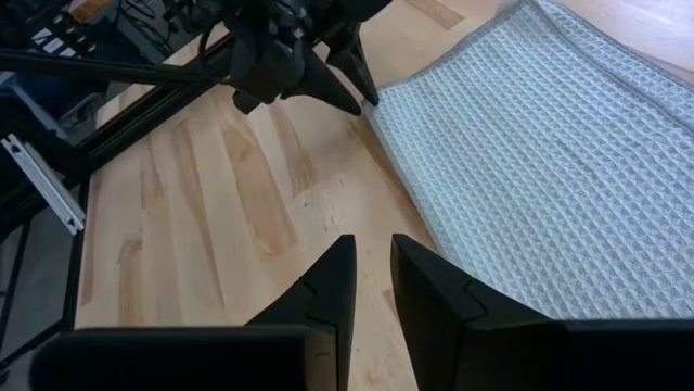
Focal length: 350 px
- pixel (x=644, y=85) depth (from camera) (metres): 0.259
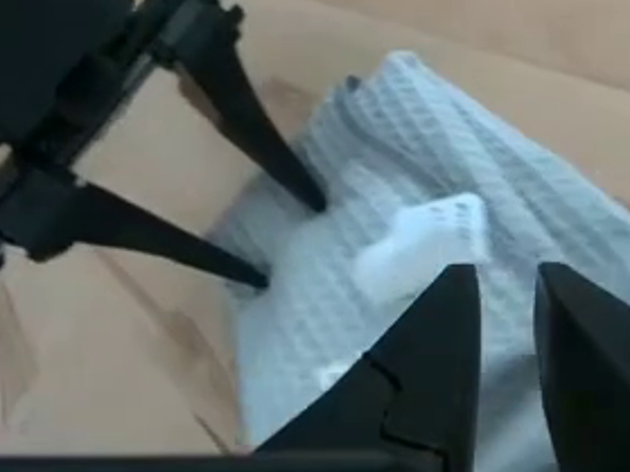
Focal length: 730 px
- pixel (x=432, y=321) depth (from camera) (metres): 0.085
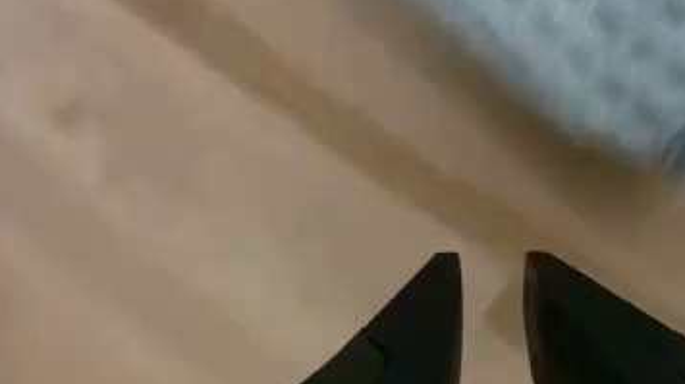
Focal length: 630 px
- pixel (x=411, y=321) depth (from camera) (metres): 0.078
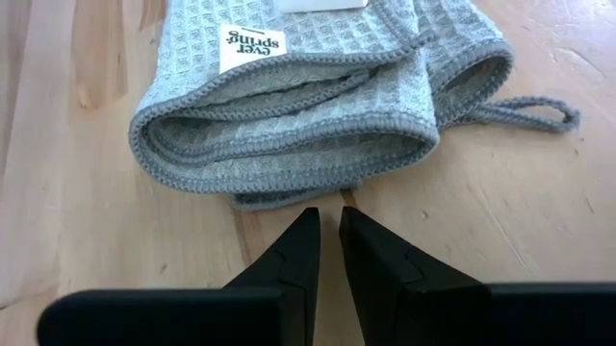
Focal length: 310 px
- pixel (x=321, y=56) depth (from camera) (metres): 0.094
